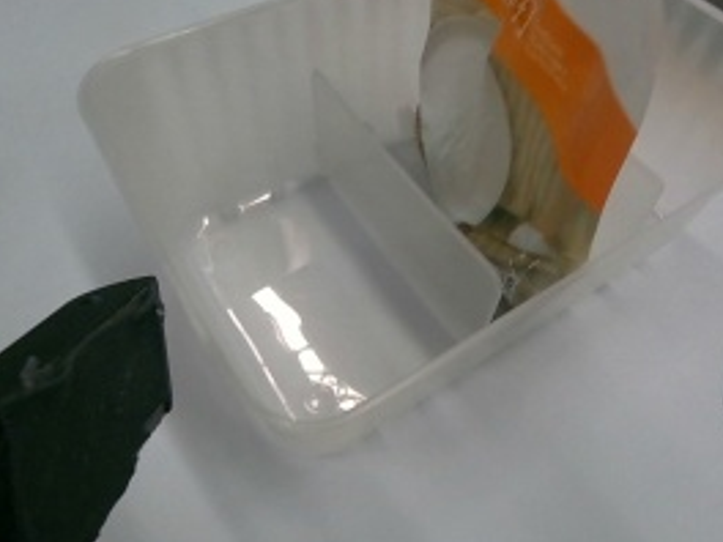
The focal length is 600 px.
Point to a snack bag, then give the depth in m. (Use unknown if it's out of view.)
x=543, y=88, 0.180 meters

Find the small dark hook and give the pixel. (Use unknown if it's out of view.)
unknown

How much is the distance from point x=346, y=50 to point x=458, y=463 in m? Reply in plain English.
It's about 0.178 meters.

